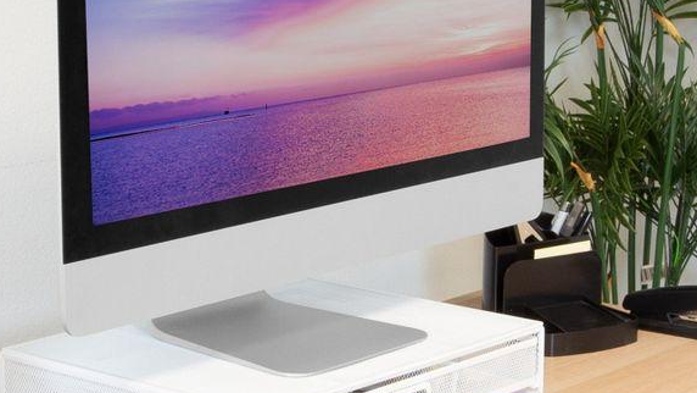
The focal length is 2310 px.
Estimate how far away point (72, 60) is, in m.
1.852
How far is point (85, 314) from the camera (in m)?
1.881
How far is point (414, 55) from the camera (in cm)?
215.2
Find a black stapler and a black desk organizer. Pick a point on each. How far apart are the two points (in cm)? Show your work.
Black stapler: at (686, 302), depth ≈ 248.0 cm
Black desk organizer: at (553, 293), depth ≈ 247.2 cm
Offset in the image plane ≈ 14.3 cm
Depth offset = 248.0 − 247.2 = 0.8 cm
Distance = √(offset in the image plane² + depth offset²) = √(14.3² + 0.8²) = 14.3 cm
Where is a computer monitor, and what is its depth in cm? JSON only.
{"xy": [288, 29], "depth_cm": 201.7}
